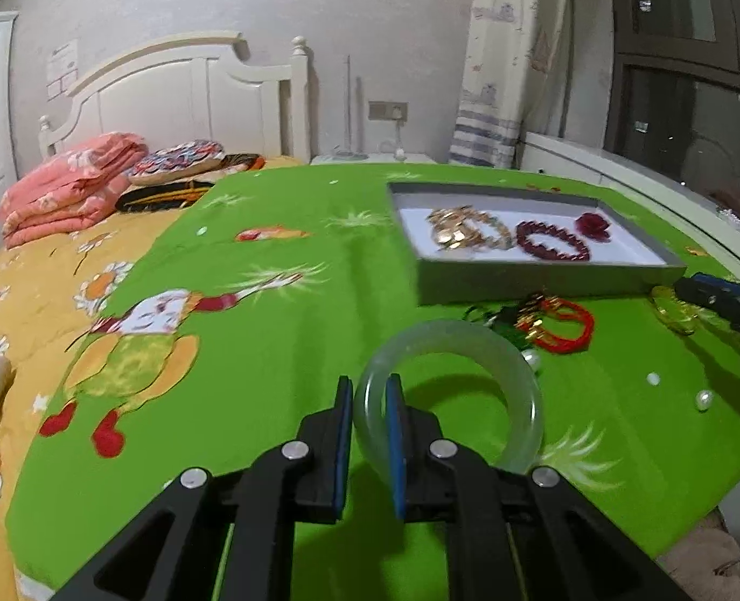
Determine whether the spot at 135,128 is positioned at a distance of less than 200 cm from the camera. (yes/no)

Yes

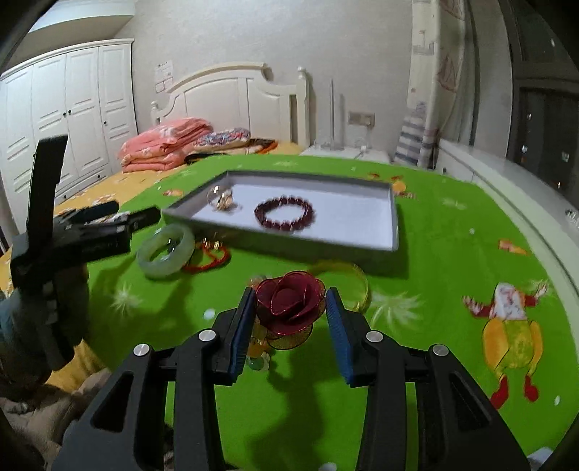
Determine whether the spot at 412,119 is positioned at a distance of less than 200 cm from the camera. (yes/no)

Yes

